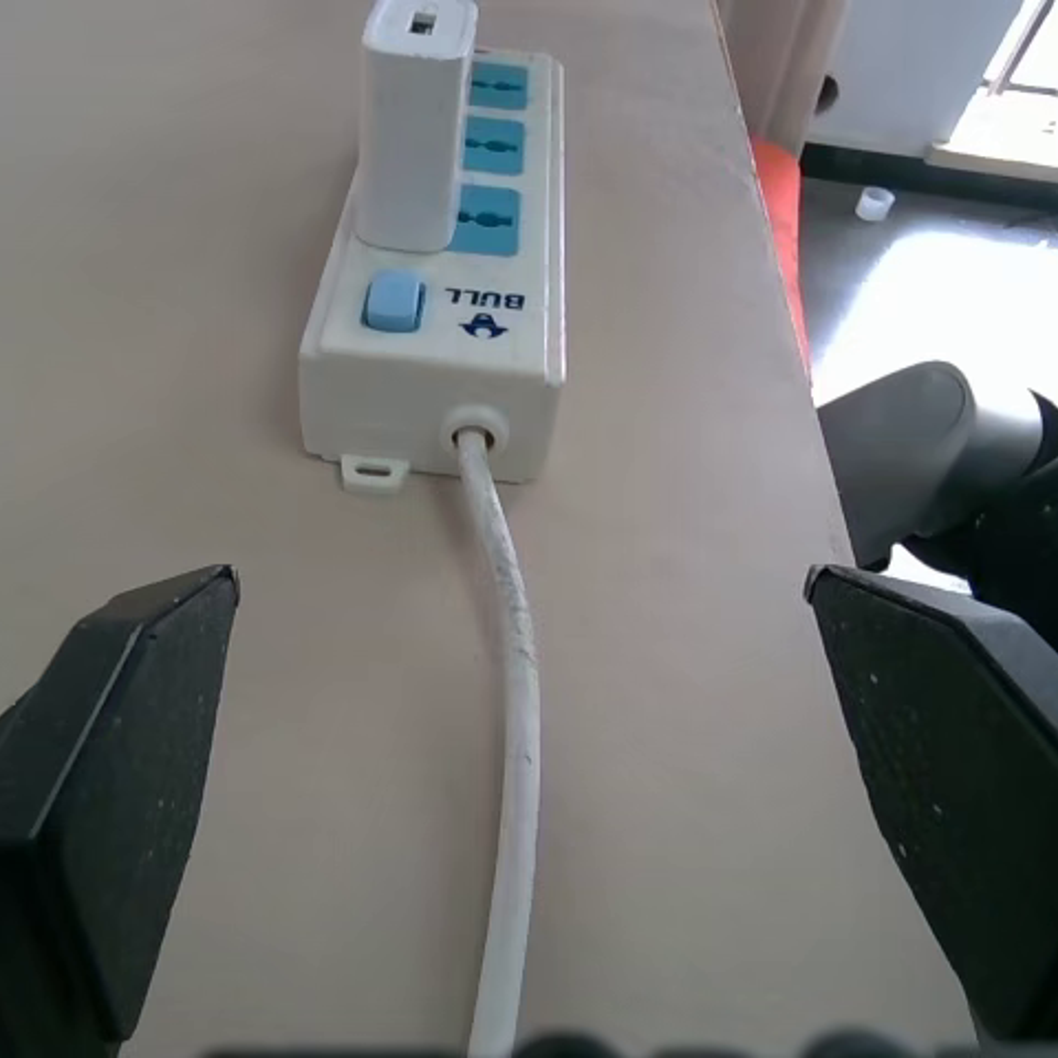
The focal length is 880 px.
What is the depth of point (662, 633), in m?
0.178
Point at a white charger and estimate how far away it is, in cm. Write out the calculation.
Position in the image: (413, 124)
Edge pixels: (363, 117), (461, 128)
Span in pixels = sqrt((461 - 363)^2 + (128 - 117)^2) = 99 px
Actual span: about 2.1 cm
Depth = focal length * actual span / span in pixels = 880 * 2.1 / 99 = 18.7 cm
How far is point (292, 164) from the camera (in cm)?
28.2
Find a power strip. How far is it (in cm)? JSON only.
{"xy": [441, 289], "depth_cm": 19.4}
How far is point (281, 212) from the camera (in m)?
0.265
